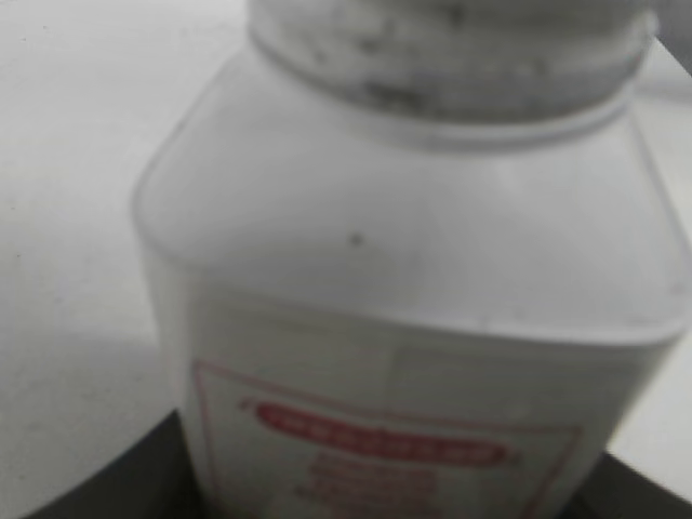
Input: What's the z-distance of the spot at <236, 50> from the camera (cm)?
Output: Approximately 29.6cm.
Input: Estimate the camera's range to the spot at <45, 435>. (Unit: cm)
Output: Approximately 12.6cm.
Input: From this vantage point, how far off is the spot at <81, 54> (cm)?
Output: Approximately 27.7cm.
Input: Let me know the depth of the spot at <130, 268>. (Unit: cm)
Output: Approximately 16.9cm.
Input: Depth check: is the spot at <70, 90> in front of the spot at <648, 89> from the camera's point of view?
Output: Yes.
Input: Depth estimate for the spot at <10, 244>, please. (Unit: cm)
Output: Approximately 17.1cm.
